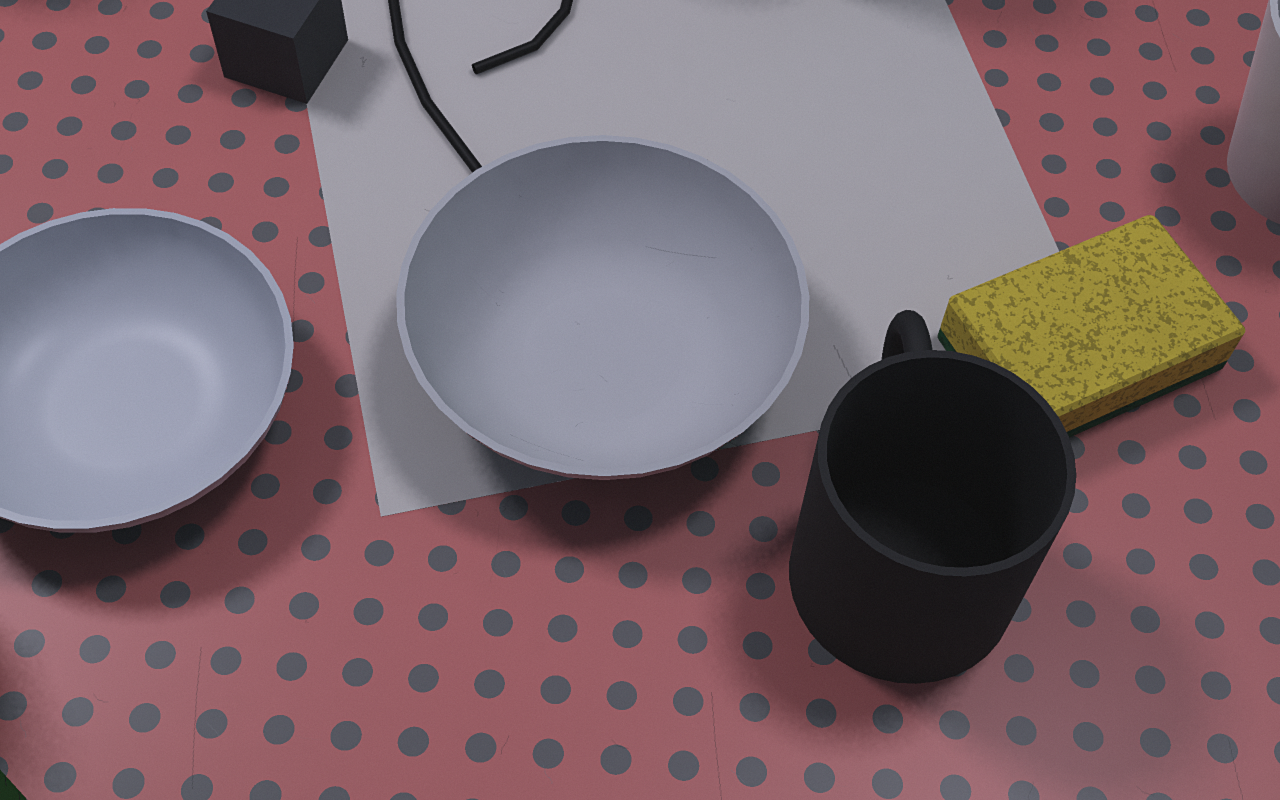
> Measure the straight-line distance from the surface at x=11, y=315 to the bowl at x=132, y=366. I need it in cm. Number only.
5
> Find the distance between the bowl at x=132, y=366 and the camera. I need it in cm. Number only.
66
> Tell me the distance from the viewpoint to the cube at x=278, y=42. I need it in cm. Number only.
71
